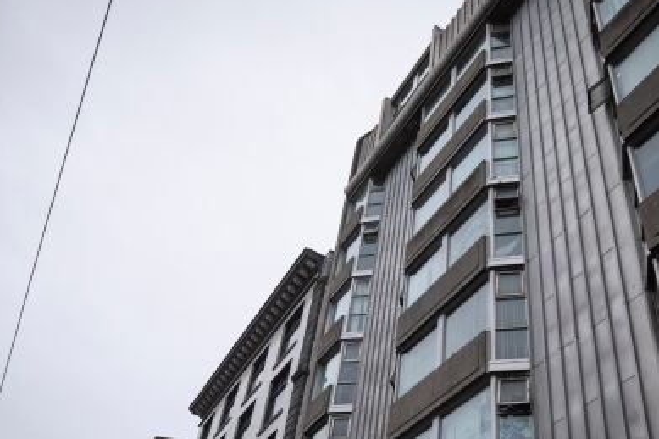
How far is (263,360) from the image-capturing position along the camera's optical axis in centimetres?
3090

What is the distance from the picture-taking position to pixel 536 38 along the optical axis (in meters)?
18.3

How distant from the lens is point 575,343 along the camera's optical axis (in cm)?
1014

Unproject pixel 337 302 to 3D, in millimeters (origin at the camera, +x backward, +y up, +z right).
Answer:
(-23313, -3032, 369)

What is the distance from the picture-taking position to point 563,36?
16.8 metres

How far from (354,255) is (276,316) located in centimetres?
886

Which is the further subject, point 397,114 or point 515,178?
point 397,114

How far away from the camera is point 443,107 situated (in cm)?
2153

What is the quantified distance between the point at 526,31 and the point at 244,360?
21.6 metres

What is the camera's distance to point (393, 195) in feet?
76.0

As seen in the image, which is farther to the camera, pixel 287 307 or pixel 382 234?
pixel 287 307

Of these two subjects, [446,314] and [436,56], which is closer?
[446,314]

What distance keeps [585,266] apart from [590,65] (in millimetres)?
5867

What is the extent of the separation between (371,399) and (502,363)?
18.4 ft

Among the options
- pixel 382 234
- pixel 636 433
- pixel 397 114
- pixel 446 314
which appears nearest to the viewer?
pixel 636 433

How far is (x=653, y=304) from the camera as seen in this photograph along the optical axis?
9.01 m

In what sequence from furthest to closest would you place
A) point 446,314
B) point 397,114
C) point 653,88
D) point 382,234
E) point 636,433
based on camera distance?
point 397,114
point 382,234
point 446,314
point 653,88
point 636,433

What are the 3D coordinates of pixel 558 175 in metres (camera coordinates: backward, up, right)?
(-13.16, 0.92, 4.79)

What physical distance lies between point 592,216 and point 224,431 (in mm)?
24022

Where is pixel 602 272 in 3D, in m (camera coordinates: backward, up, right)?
(-10.34, -0.87, 4.58)

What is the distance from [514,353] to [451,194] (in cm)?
674

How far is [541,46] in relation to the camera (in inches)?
697

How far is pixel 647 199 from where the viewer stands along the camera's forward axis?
957 centimetres
